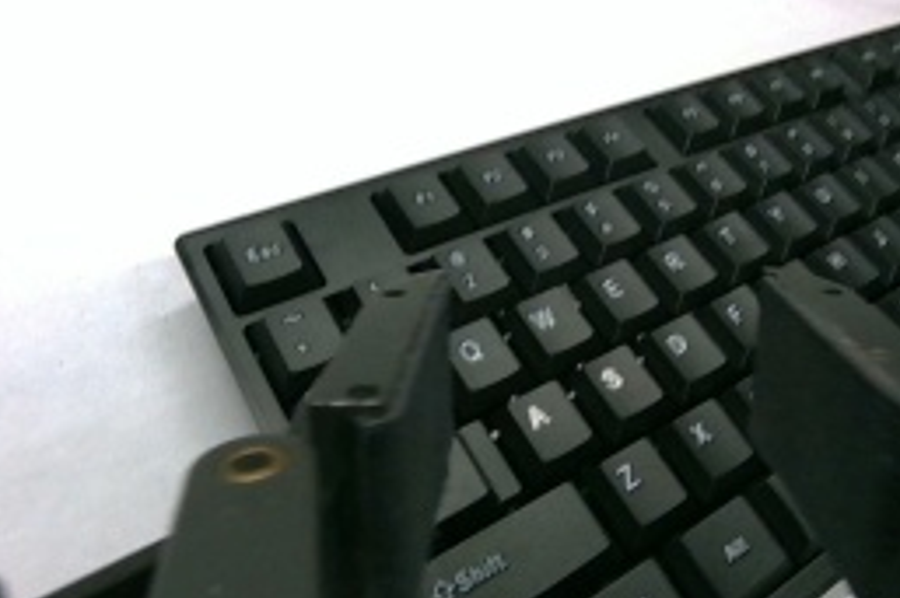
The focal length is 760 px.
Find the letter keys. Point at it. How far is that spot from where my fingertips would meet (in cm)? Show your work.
Where the fingertips would meet: pixel (607, 326), depth: about 11.4 cm
Letter keys: pixel (618, 382), depth: about 15.7 cm
Ahead = object depth - fingertip depth = 15.7 - 11.4 = 4.3 cm
Right of the fingertips: about 0.6 cm
Down from the fingertips: about 1.4 cm
Straight-line distance = sqrt(ahead^2 + right^2 + down^2) = sqrt(4.3^2 + 0.6^2 + 1.4^2) = 4.6 cm
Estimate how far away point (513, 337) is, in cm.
16.2
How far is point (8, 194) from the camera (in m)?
0.178
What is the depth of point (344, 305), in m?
0.158
